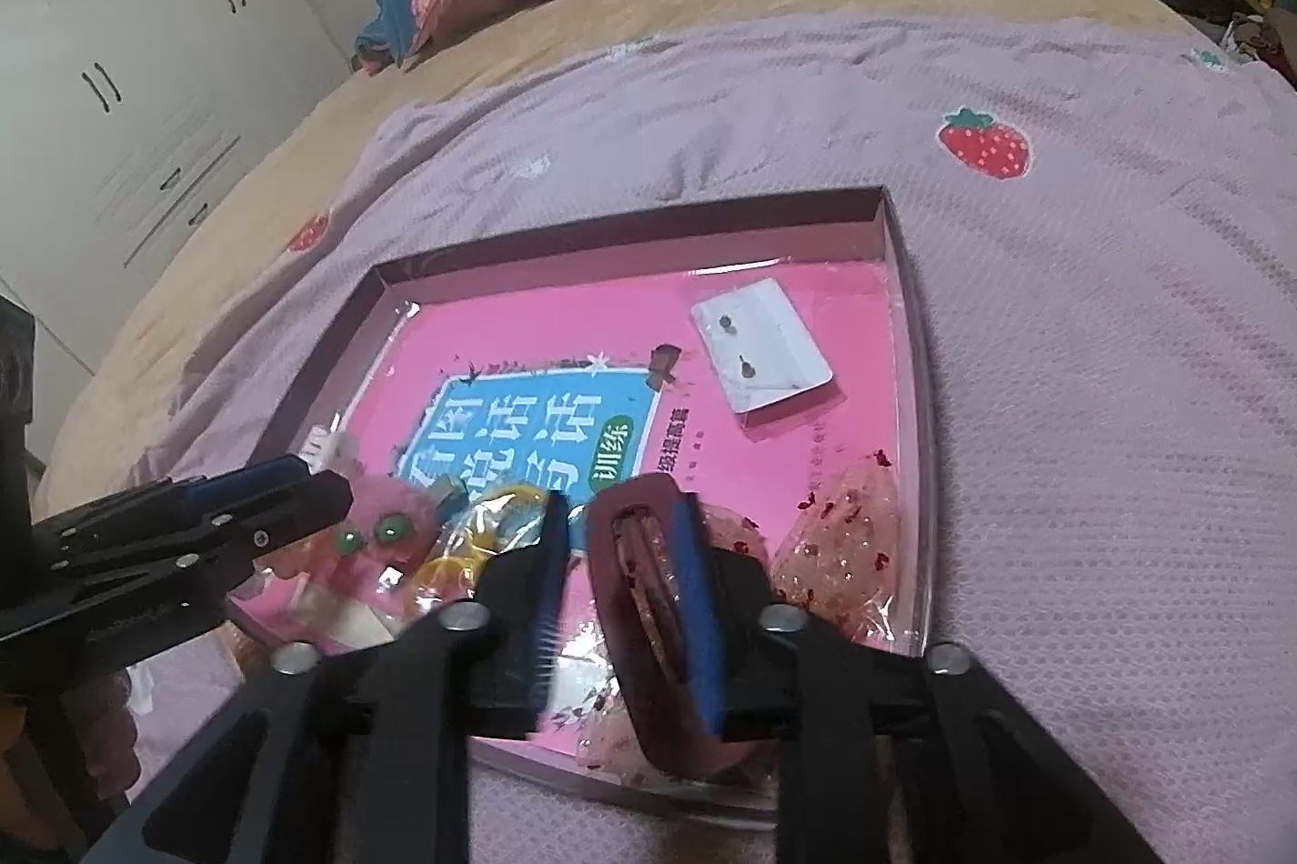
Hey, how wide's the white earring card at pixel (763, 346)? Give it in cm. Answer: 4.1 cm.
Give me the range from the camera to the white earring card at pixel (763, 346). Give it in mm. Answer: 214 mm.
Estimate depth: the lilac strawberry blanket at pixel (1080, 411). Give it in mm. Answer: 150 mm.
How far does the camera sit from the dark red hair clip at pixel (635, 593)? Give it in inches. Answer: 5.4 in.
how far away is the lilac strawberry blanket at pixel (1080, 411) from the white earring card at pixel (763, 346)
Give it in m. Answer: 0.129 m.
